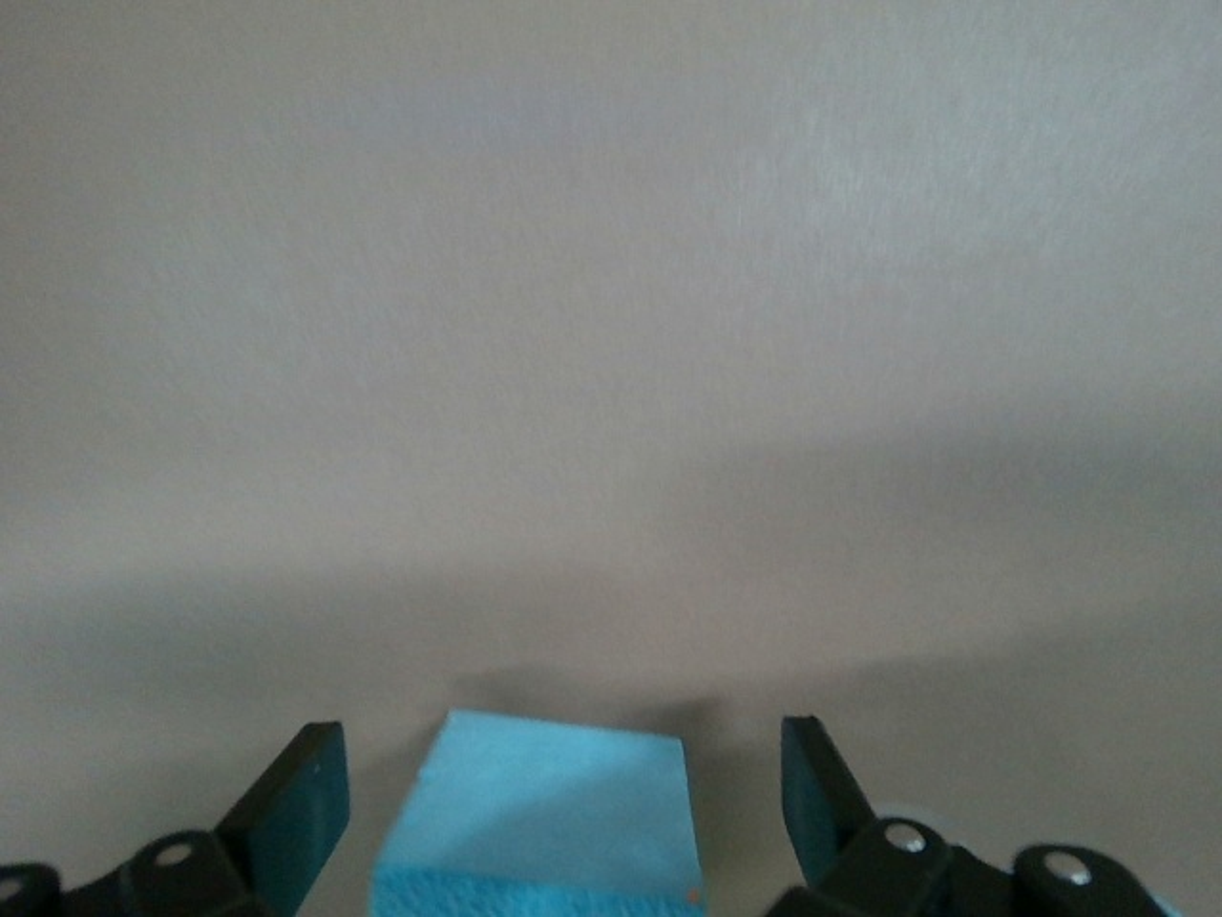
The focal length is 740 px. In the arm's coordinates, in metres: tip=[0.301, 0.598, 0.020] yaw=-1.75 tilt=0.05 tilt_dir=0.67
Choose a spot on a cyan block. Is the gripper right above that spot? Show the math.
Cyan block: at (531, 816)
Spot straight below the gripper: (575, 689)
Gap right in the image ~ -0.006 m
Gap up in the image ~ -0.013 m
Image right, in the arm's axes = (cos(yaw), sin(yaw)) = (cos(-1.75), sin(-1.75)) = (-0.178, -0.984)
Image up, in the arm's axes = (-sin(yaw), cos(yaw)) = (0.984, -0.178)
Move = gap right * image right + gap up * image up = -0.006 * (-0.178, -0.984) + (-0.013) * (0.984, -0.178) = (-0.012, 0.008) m
Goal = tip + move = (0.301, 0.598) + (-0.012, 0.008) = (0.289, 0.606) m
Distance to move = sqrt((-0.012)**2 + 0.008**2) = 0.014 m
Lined up (within 0.02 m)? 0.014 < 0.02, so yes
